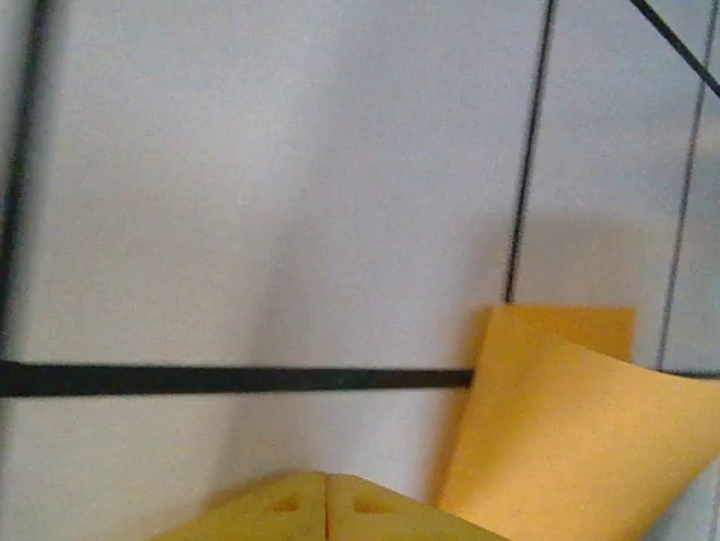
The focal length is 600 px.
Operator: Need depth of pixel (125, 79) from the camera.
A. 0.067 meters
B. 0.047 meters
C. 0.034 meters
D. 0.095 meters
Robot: A. 0.067 meters
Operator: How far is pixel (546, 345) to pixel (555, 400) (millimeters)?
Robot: 12 millimeters
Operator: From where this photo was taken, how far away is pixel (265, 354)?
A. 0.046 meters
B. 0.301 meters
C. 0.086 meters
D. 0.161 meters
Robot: C. 0.086 meters
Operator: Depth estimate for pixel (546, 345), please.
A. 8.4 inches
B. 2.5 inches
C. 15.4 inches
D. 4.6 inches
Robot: D. 4.6 inches
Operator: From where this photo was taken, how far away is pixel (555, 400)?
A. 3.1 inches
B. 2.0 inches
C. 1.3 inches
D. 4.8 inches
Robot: D. 4.8 inches
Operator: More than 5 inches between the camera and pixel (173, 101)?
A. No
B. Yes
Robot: A. No
